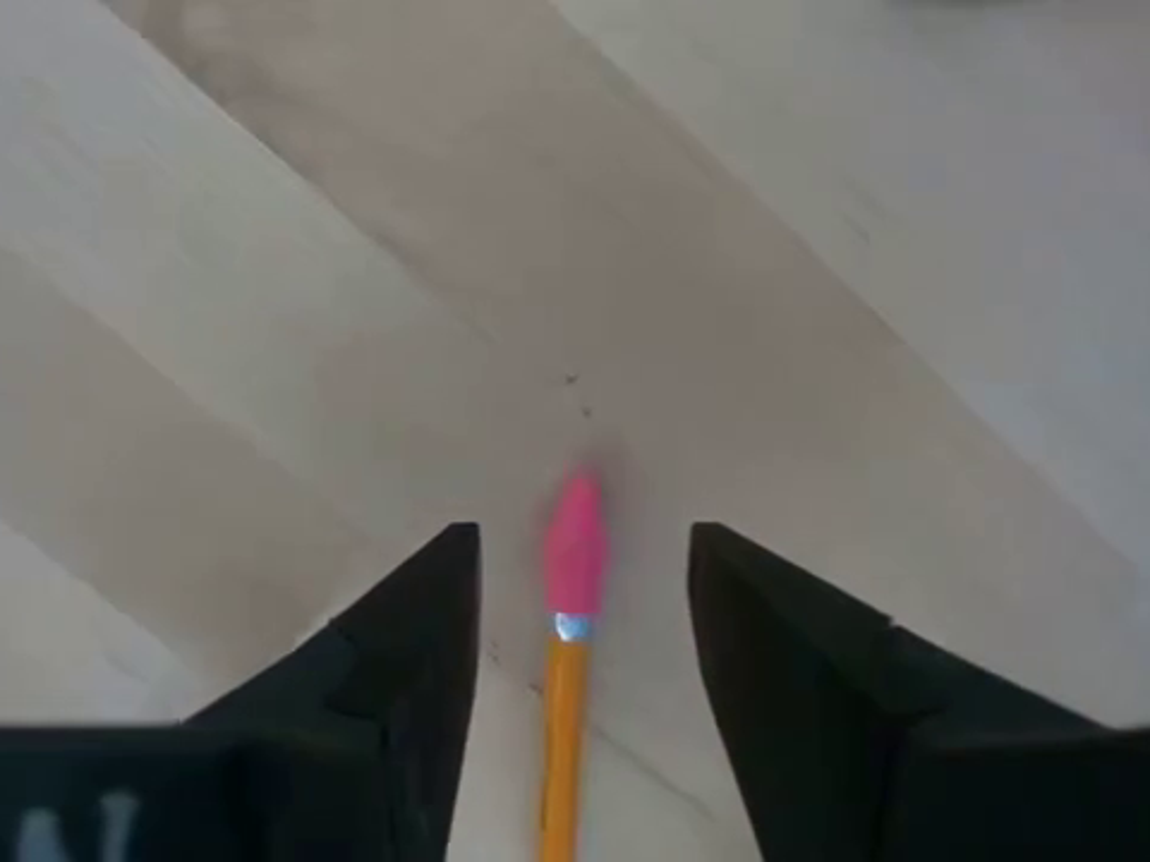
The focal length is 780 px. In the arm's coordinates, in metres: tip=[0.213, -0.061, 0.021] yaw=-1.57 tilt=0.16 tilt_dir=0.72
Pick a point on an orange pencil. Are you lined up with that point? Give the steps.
Orange pencil: pixel (576, 535)
Spot straight below the gripper: (600, 475)
Offset right in the image ≈ -0.004 m
Offset up in the image ≈ -0.011 m
Image right, in the arm's axes = (cos(yaw), sin(yaw)) = (cos(-1.57), sin(-1.57)) = (0.001, -1.000)
Image up, in the arm's axes = (-sin(yaw), cos(yaw)) = (1.000, 0.001)
Move = offset right × image right + offset up × image up = -0.004 × (0.001, -1.000) + (-0.011) × (1.000, 0.001) = (-0.011, 0.004) m
Target = tip + move = (0.213, -0.061) + (-0.011, 0.004) = (0.202, -0.057) m
Length of the move = √((-0.011)² + 0.004²) = 0.012 m
Lined up (within 0.02 m)? 0.012 < 0.02, so yes
